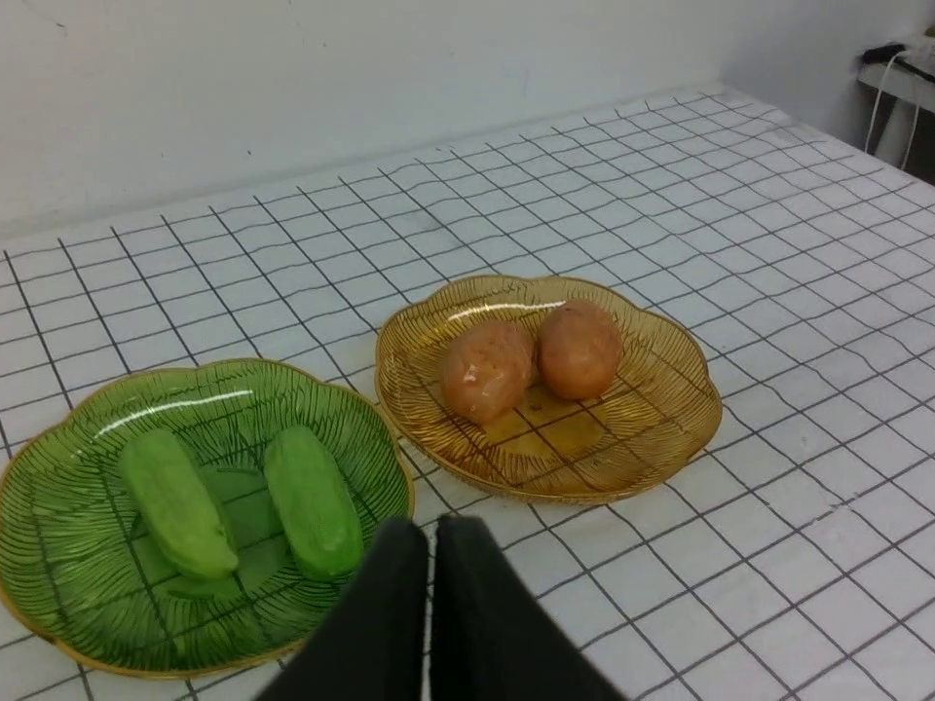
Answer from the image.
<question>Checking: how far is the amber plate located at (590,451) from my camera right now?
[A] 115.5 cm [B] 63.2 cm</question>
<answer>[B]</answer>
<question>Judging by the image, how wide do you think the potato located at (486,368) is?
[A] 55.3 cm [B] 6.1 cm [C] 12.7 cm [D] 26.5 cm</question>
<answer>[B]</answer>
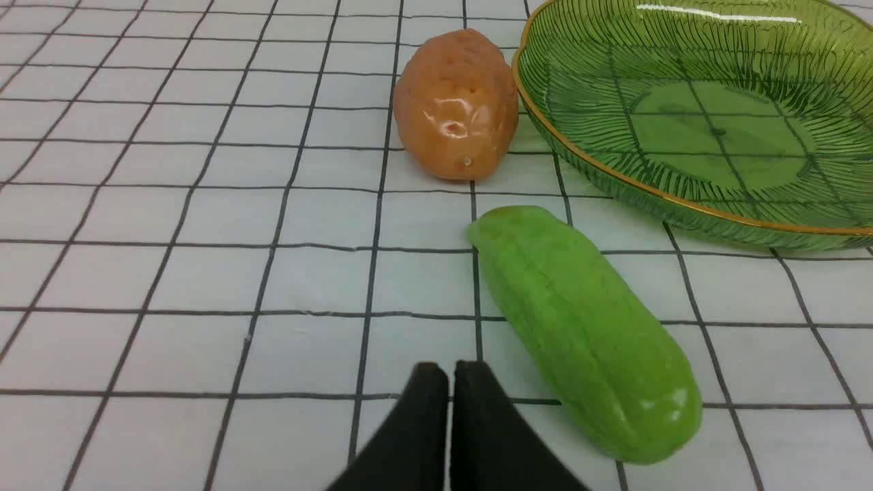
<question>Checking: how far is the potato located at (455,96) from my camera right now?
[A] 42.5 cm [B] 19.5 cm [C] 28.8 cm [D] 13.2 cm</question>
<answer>[C]</answer>
